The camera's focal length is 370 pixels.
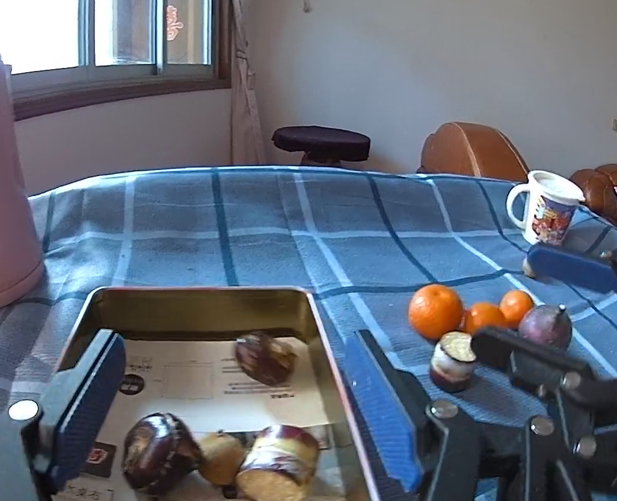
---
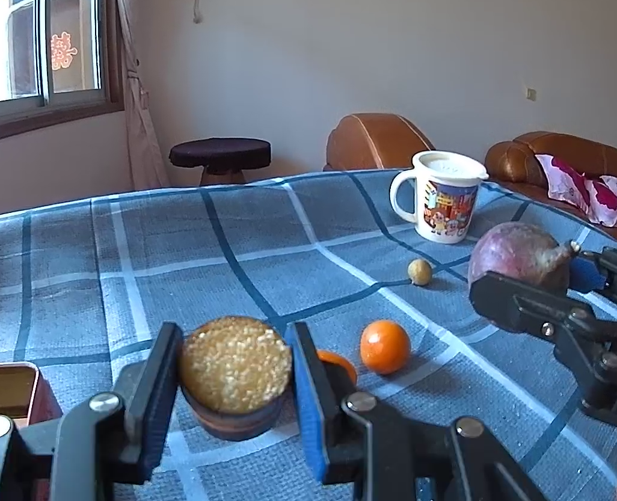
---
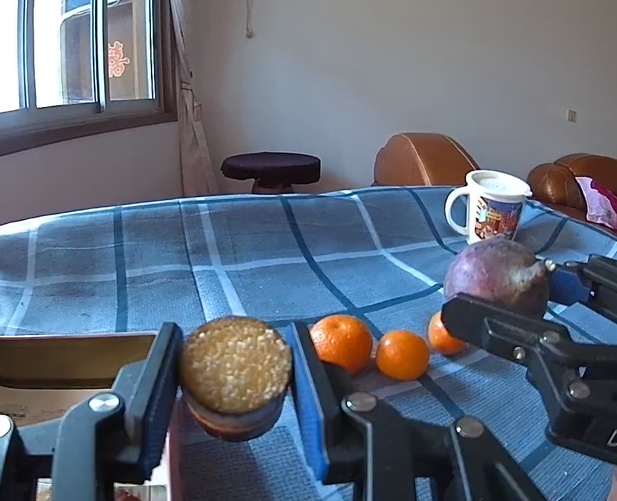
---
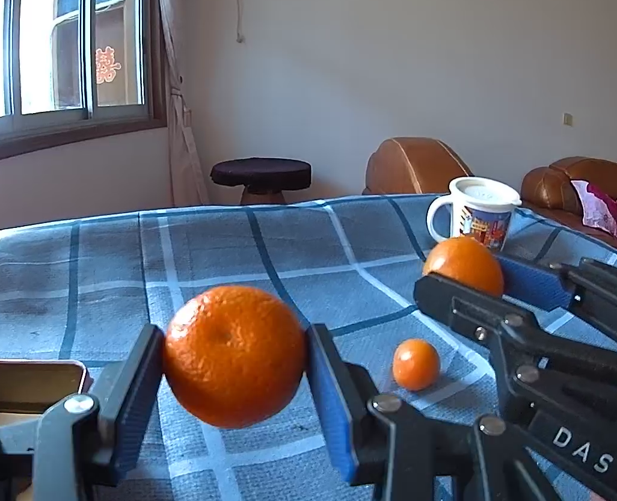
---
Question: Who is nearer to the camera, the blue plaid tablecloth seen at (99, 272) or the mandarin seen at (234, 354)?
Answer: the mandarin

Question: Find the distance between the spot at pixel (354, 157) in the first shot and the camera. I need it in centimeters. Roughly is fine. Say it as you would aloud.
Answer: two hundred fourteen centimetres

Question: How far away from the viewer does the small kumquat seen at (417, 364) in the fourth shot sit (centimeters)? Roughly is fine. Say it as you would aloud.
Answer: twenty-three centimetres

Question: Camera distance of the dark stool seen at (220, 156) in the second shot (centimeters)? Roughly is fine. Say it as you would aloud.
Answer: one hundred ninety-five centimetres

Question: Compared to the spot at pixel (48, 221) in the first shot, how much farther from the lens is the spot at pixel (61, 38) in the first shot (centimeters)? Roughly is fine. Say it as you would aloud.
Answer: sixty-two centimetres

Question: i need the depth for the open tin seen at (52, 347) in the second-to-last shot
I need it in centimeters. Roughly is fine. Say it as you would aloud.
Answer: nineteen centimetres

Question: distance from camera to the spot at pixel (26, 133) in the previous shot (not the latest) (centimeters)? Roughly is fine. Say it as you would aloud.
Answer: one hundred centimetres

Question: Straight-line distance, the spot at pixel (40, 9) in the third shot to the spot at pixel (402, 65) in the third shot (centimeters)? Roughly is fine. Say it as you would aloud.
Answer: two hundred eighteen centimetres

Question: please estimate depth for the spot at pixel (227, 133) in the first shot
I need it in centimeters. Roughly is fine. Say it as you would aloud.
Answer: two hundred thirty-six centimetres

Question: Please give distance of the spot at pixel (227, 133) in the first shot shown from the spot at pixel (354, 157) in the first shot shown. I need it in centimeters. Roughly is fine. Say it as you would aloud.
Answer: eighty-eight centimetres

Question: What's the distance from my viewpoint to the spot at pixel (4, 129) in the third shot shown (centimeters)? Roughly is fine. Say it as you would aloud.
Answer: ninety-two centimetres

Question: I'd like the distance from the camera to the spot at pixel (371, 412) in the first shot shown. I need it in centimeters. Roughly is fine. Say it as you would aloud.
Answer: ten centimetres

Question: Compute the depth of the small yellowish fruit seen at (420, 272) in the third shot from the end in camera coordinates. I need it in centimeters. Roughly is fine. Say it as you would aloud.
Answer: thirty-five centimetres

